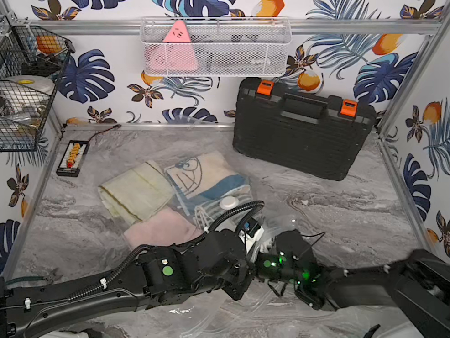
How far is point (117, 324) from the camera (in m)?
0.82
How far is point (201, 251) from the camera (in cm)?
53.8
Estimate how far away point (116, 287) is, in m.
0.48
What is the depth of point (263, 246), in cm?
79.8
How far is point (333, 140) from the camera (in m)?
0.93
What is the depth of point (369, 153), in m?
1.17
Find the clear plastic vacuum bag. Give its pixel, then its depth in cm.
(179, 198), 101.9 cm
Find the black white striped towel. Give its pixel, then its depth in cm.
(205, 214), 95.3 cm
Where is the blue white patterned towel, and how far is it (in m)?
(208, 187), 1.035 m
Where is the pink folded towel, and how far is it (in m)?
(157, 230), 0.921 m
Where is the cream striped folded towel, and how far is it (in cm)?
(142, 190), 102.9 cm
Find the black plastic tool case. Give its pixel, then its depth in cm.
(300, 133), 93.9 cm
